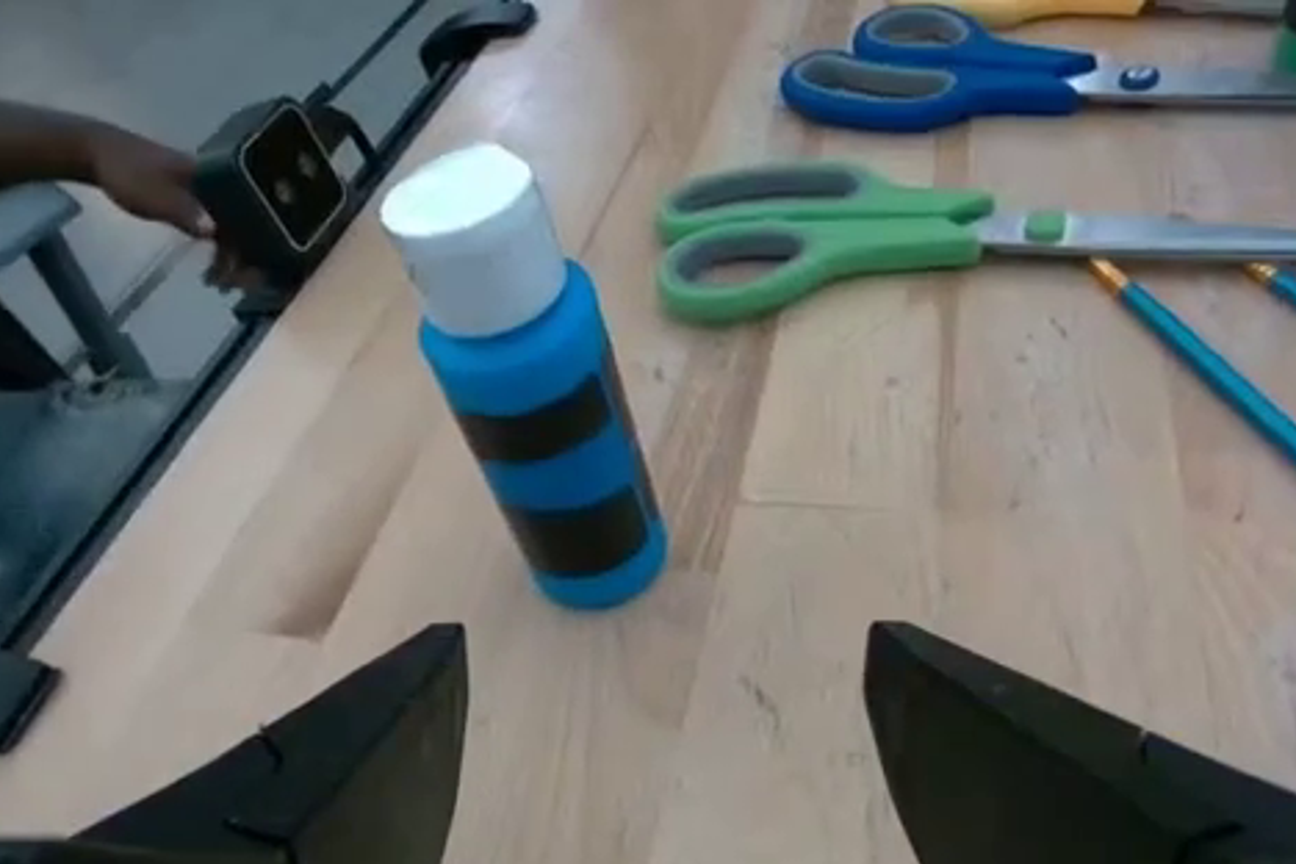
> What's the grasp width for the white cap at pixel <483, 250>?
1.0 in
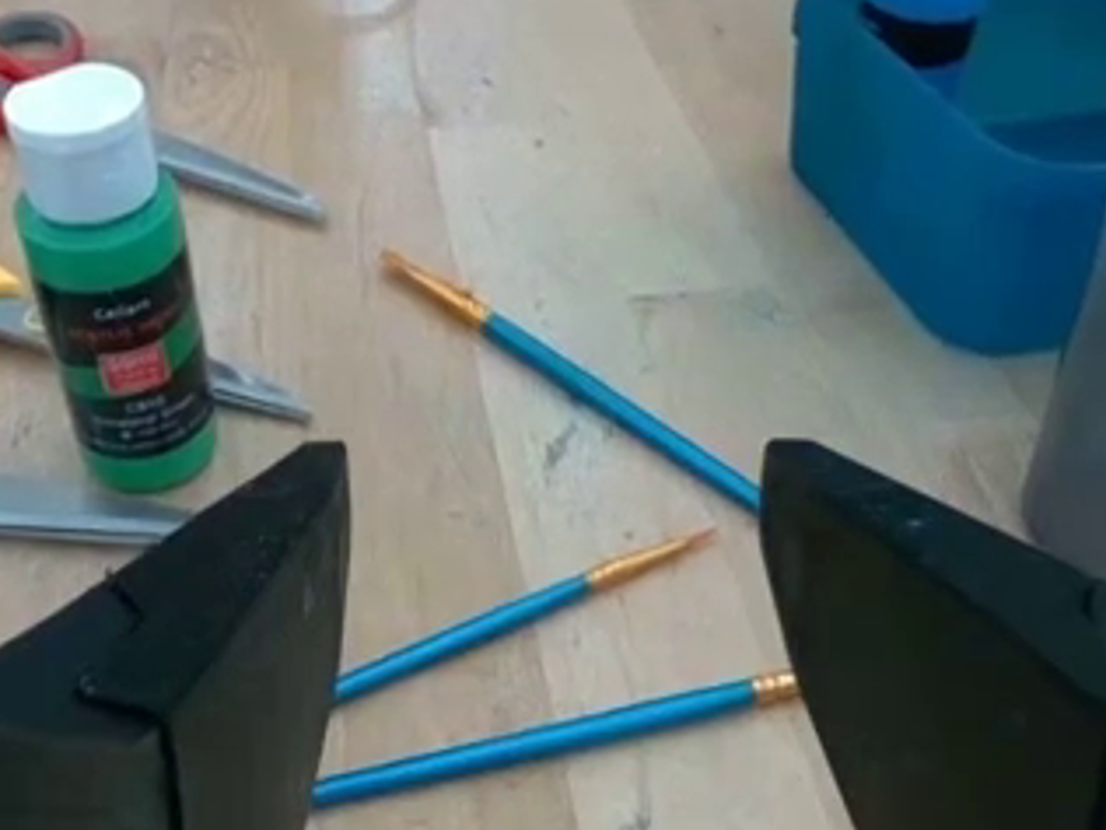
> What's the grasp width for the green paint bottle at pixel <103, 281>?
1.2 in
